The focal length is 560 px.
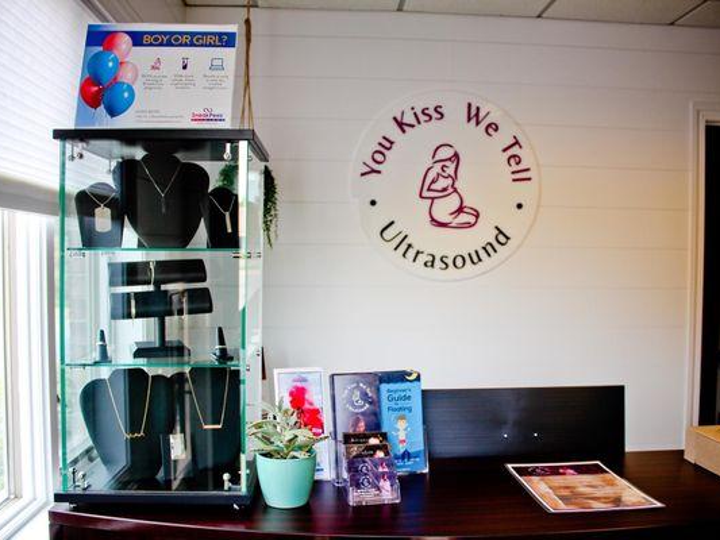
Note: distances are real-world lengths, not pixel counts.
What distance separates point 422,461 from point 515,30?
2.23 meters

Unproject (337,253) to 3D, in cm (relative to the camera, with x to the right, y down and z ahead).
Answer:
(-12, -9, 280)

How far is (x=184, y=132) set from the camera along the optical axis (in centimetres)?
142

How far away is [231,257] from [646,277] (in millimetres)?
2365

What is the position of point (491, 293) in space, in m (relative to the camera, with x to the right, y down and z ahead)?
(0.68, 0.12, 2.86)

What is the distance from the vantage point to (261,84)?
2.77 meters

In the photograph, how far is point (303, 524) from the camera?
133 centimetres

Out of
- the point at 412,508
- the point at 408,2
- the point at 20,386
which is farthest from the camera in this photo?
the point at 408,2

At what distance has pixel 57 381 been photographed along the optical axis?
176 cm

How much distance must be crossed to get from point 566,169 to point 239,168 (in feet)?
6.57

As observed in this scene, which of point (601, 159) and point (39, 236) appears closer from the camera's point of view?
point (39, 236)

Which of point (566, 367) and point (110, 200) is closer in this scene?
point (110, 200)

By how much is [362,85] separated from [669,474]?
6.95 feet

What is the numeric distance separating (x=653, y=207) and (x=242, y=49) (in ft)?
7.45

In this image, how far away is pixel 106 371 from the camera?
4.83 ft

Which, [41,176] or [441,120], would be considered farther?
[441,120]

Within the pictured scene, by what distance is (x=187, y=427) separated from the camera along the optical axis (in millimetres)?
1485

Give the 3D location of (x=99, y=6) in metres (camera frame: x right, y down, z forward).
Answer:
(-0.86, -0.87, 1.83)

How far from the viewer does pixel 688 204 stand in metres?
2.94

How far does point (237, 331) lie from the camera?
1463 mm

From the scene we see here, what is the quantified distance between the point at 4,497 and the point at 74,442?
1.29 ft

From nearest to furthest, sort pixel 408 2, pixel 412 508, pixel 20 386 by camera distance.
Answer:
pixel 412 508
pixel 20 386
pixel 408 2

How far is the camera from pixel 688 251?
2.95 m
